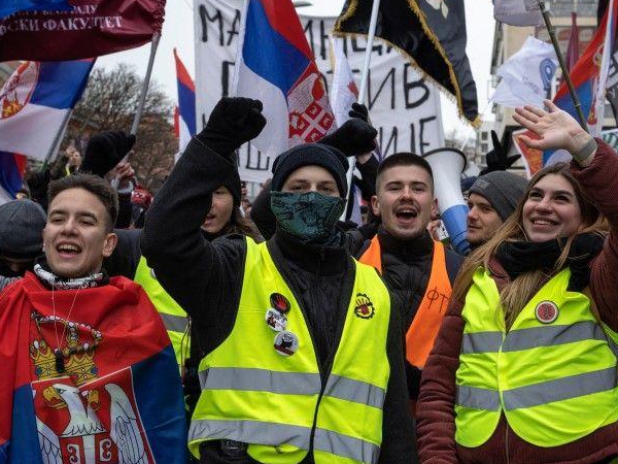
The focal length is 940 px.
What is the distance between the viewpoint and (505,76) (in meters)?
11.4

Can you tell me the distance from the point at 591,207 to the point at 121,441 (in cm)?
188

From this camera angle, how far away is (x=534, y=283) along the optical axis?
315 centimetres

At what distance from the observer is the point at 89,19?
215 inches

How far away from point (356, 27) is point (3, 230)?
10.9 ft

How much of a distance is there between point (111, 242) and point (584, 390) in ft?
5.88

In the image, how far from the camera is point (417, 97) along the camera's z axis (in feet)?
25.2

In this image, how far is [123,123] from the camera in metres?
40.1

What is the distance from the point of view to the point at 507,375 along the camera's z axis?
2993 mm

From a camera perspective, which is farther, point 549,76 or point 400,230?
point 549,76

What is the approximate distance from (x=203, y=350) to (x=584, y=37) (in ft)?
195

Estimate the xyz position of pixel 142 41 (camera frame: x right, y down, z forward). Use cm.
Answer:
(-96, -109, 544)

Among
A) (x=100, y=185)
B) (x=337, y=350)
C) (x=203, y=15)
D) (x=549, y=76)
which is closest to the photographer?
(x=337, y=350)

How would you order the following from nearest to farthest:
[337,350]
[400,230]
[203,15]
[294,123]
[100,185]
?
[337,350] < [100,185] < [400,230] < [294,123] < [203,15]

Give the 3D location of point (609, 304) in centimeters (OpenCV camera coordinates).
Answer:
(97, 23, 303)

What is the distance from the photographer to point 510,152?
6272 millimetres

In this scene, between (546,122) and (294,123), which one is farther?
(294,123)

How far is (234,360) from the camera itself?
2895 millimetres

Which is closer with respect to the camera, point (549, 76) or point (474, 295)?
point (474, 295)

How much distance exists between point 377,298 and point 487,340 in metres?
0.39

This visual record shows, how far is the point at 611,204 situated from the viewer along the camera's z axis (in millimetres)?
2883

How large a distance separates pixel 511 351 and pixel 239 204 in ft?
6.35

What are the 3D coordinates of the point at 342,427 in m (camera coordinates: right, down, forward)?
(0.10, 0.60, 2.87)
